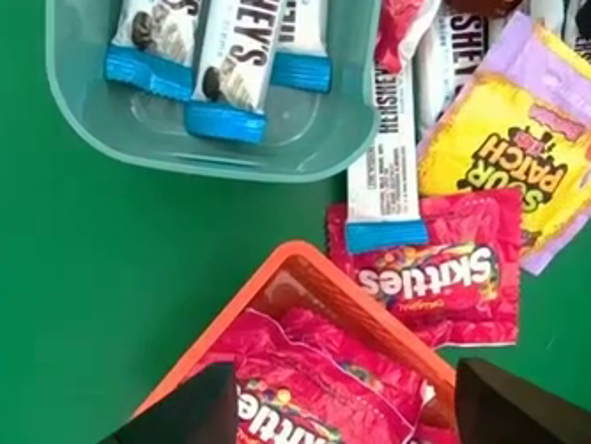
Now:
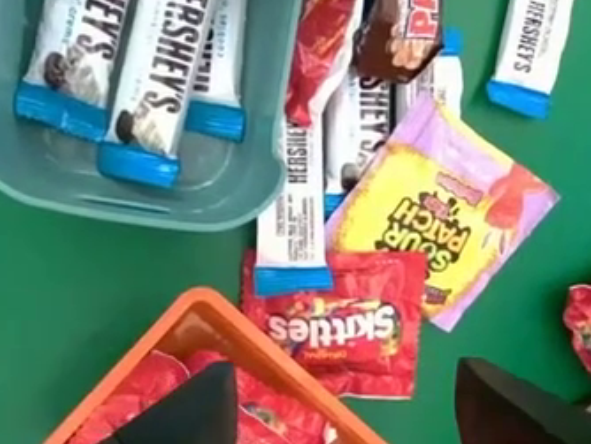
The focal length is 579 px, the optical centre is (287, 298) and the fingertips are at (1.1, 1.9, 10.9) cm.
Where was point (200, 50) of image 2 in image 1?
out of view
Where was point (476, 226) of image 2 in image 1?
[574, 163]
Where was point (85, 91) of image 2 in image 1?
[172, 49]
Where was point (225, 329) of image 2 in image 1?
[317, 286]
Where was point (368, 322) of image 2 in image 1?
[464, 268]
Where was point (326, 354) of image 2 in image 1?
[422, 305]
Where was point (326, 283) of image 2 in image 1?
[420, 237]
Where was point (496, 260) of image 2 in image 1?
out of view
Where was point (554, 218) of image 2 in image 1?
out of view
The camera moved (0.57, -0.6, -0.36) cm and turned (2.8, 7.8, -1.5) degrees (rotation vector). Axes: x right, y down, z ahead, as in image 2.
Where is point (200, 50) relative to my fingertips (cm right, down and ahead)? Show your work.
In image 1: out of view, so can't triangulate
Depth ≈ 21.5 cm
Right of the camera = (x − centre x) × depth / focal length = (200 − 287) × 21.5 / 579 = -3.2 cm
Down from the camera = (y − centre y) × depth / focal length = (50 − 298) × 21.5 / 579 = -9.2 cm
Offset = (right, down, depth) − fingertips = (-3.2, -9.2, 21.5) − (1.1, 1.9, 10.9) = (-4.3, -11.1, 10.6) cm
Between the fingers? no
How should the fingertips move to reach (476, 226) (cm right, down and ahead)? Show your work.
In image 1: (574, 163)
Lens distortion: too large to triangulate
Depth ≈ 26.1 cm
Right of the camera = (x − centre x) × depth / focal length = (476 − 287) × 26.1 / 579 = 8.5 cm
Down from the camera = (y − centre y) × depth / focal length = (226 − 298) × 26.1 / 579 = -3.2 cm
Offset = (right, down, depth) − fingertips = (8.5, -3.2, 26.1) − (1.1, 1.9, 10.9) = (7.4, -5.1, 15.2) cm
Between the fingers? no
